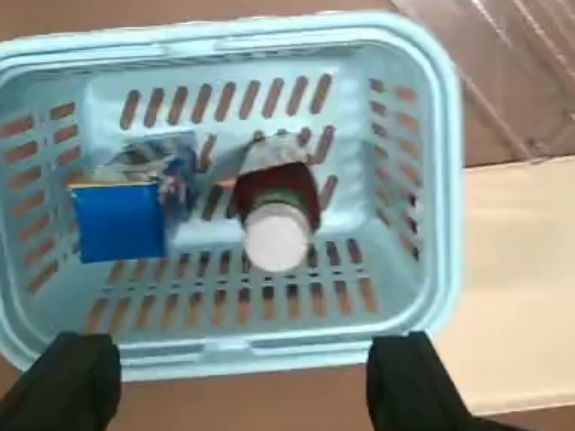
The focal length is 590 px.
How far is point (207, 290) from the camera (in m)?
0.477
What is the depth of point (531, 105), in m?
0.542
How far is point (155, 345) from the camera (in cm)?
41.0
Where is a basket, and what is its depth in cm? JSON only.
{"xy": [363, 84], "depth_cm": 52.9}
